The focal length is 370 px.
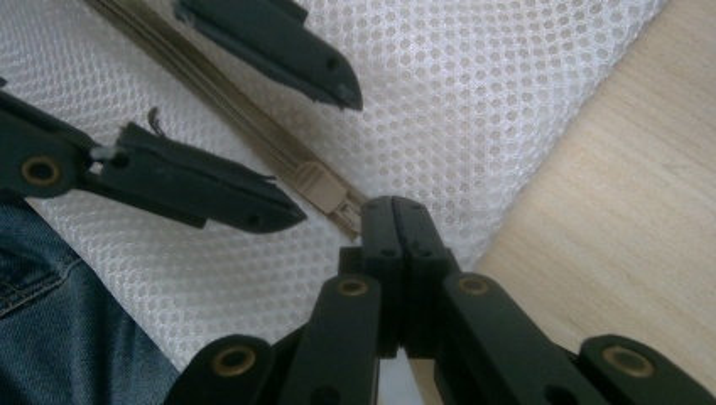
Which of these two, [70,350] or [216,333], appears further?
[70,350]

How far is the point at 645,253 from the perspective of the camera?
100 mm

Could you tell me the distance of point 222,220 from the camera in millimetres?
83

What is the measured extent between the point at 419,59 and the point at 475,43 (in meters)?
0.02

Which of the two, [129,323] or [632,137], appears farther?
[129,323]

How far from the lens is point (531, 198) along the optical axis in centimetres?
10.6

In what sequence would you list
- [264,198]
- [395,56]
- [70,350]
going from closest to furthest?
[264,198]
[395,56]
[70,350]

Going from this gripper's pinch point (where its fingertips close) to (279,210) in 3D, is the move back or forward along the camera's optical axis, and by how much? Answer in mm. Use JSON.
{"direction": "back", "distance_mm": 27}

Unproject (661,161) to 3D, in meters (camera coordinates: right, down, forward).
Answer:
(0.083, -0.011, 0.099)

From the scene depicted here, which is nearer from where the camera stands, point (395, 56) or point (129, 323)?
point (395, 56)

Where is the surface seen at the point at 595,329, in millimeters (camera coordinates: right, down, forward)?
(67, 36, 103)

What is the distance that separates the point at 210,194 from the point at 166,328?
0.173 ft

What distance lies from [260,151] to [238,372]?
84 mm

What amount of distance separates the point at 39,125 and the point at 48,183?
0.01 metres

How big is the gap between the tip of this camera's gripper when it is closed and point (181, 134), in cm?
7.5

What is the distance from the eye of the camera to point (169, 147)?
7.5cm

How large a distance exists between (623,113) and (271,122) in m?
0.10

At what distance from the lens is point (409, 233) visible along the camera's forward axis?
0.07 metres

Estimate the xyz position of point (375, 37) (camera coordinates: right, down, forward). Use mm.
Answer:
(6, -50, 111)

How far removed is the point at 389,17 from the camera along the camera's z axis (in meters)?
0.11

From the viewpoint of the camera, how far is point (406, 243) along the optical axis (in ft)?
0.23

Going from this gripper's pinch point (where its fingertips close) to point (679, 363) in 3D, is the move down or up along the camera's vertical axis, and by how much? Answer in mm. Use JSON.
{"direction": "down", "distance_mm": 37}

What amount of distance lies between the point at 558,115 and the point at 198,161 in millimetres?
91

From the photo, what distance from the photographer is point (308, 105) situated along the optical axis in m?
0.12

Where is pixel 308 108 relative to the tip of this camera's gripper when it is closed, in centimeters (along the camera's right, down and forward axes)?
(-2.4, -3.6, 0.2)

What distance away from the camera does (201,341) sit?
0.333ft

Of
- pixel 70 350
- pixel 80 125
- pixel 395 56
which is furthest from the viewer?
pixel 70 350
